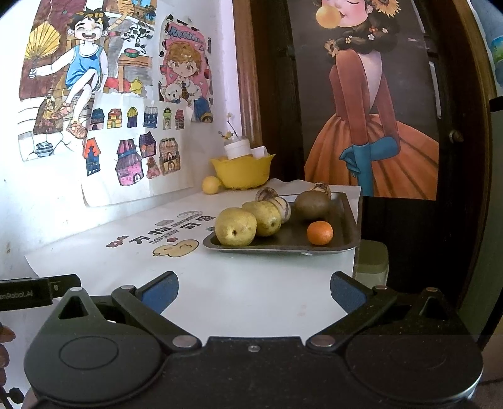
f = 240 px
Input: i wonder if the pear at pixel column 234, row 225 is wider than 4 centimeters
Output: Yes.
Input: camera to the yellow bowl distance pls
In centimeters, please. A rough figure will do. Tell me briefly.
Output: Around 69 centimeters.
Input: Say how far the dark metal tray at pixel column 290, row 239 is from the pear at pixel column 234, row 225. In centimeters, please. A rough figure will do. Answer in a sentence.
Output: I'd say 9 centimeters.
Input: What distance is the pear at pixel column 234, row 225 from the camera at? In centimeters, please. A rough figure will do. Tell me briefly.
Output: Close to 28 centimeters.
